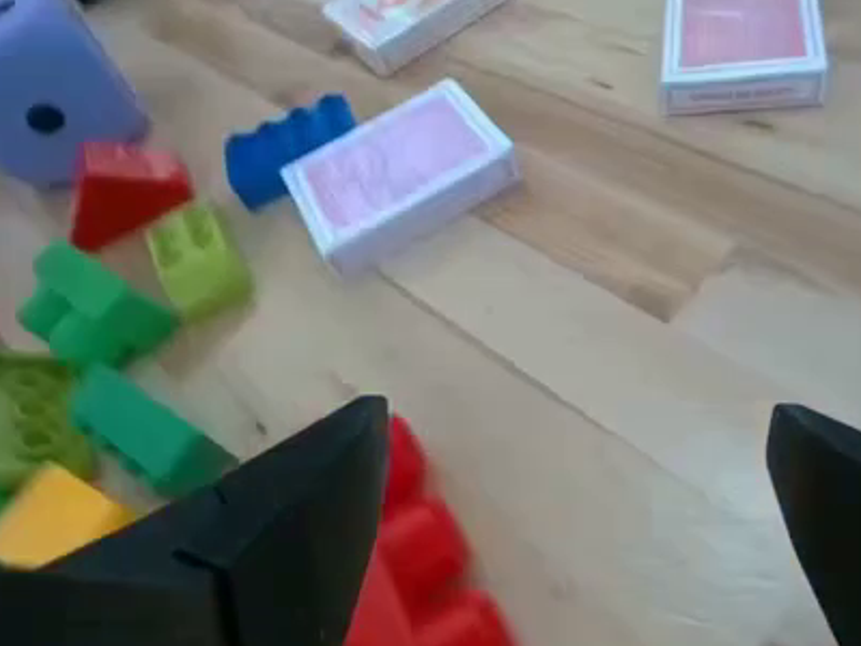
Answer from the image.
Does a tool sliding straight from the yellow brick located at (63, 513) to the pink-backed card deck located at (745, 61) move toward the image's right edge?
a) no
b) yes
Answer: b) yes
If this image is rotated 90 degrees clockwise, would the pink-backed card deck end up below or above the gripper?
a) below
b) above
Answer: a) below
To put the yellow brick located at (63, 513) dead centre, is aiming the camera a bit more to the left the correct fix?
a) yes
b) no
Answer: a) yes
